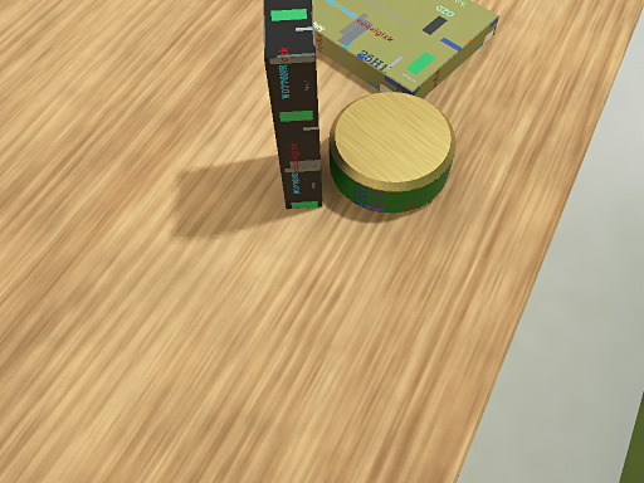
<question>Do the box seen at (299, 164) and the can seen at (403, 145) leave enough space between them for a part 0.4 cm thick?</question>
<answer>yes</answer>
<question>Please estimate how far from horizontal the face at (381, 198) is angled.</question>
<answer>around 90 degrees</answer>
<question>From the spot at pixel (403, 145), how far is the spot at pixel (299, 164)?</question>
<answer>around 7.3 cm</answer>
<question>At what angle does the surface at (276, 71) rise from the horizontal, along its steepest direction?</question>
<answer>around 90 degrees</answer>
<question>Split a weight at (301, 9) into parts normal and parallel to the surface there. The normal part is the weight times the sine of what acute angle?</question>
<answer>around 90 degrees</answer>
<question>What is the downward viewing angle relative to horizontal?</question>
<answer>around 60 degrees</answer>
